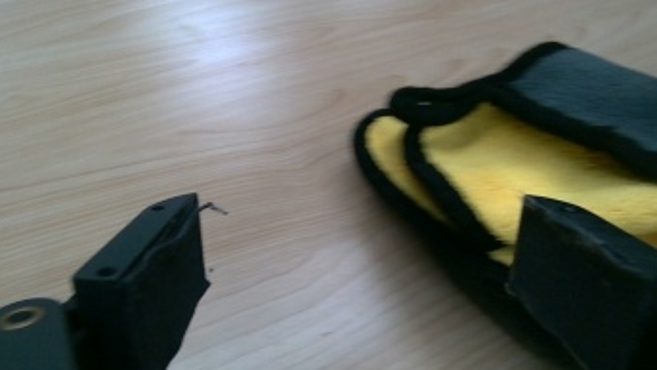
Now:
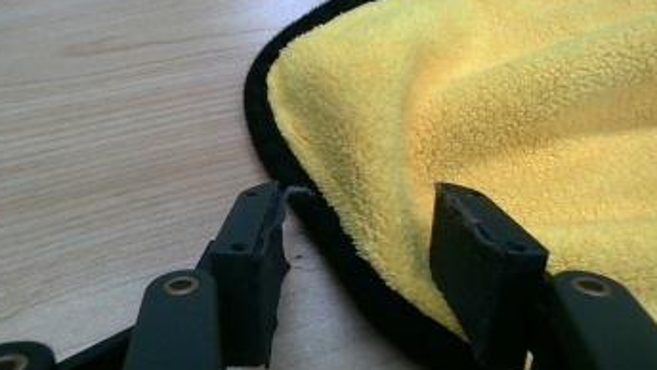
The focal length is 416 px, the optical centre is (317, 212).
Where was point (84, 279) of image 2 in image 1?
out of view
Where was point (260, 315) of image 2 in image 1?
on the gripper
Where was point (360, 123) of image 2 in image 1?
hidden
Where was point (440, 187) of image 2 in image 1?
on the gripper
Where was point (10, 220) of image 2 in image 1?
out of view
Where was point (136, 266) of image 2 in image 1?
out of view
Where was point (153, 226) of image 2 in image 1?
out of view
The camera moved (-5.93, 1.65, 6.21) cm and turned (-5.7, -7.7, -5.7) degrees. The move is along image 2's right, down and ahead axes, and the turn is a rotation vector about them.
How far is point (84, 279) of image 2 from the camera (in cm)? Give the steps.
Same point in image 1: out of view, so can't triangulate
Estimated depth ≈ 10.8 cm
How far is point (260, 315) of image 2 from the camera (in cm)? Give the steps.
Same point in image 1: it moves with the camera, so can't triangulate
Estimated depth ≈ 7.2 cm
